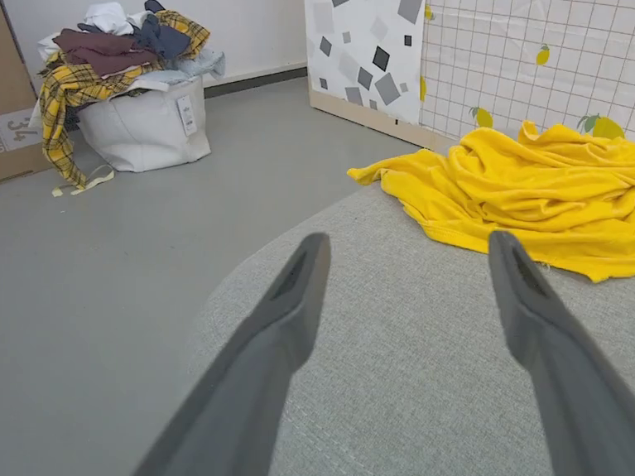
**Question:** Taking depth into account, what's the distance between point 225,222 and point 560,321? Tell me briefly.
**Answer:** As the crow flies, point 225,222 to point 560,321 is 106.5 cm.

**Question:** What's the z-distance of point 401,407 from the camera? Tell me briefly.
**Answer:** The estimated depth of point 401,407 from the camera is 23.1 cm.

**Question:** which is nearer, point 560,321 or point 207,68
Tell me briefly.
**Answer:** Checking point 560,321 against point 207,68, the one with less depth is point 560,321.

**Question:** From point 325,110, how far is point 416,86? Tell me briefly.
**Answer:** The Euclidean distance from point 325,110 to point 416,86 measures 48.1 cm.

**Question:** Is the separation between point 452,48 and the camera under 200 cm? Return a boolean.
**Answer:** true

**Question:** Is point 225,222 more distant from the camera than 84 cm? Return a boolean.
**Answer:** true

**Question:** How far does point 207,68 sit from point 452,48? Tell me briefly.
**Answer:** In the real scene, point 452,48 and point 207,68 are separated by 73.8 cm, point to point.

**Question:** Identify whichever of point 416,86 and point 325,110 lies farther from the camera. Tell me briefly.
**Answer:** Looking at point 416,86 and point 325,110, the one further back is point 325,110.

